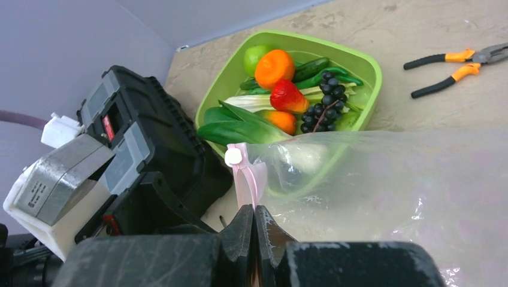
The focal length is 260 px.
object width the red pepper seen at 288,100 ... 2.8 inches.
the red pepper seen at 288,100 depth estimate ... 18.8 inches.
